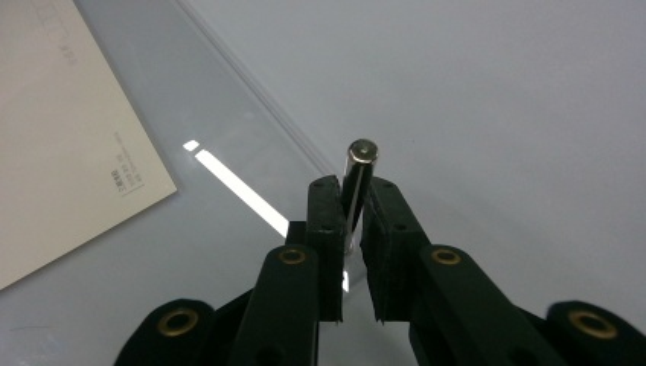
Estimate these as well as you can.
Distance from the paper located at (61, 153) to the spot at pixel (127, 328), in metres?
Around 0.084 metres.
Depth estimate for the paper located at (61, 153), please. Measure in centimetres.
Estimated at 14.3 centimetres.
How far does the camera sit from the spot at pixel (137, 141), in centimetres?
Depth: 14.5 centimetres.
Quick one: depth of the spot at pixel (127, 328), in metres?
The spot at pixel (127, 328) sits about 0.112 metres away.
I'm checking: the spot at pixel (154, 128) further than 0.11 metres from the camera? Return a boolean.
true
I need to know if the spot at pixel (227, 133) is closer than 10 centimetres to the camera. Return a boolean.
false
